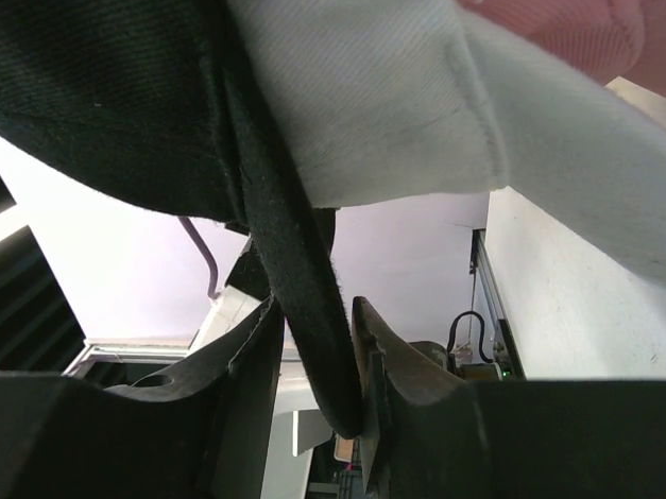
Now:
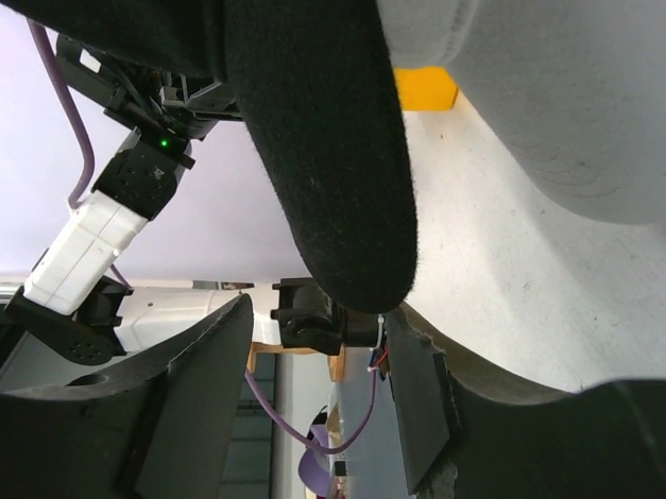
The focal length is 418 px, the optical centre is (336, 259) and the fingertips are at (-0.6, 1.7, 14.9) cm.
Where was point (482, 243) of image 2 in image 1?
[600, 309]
